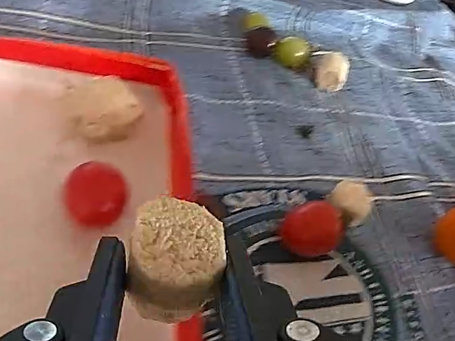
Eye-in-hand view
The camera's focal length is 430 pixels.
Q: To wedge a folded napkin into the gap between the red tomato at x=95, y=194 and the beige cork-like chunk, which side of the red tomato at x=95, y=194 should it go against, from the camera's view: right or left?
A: right
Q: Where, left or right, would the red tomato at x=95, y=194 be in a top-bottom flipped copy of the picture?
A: left
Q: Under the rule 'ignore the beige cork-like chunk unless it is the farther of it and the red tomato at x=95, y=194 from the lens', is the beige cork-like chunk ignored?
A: yes
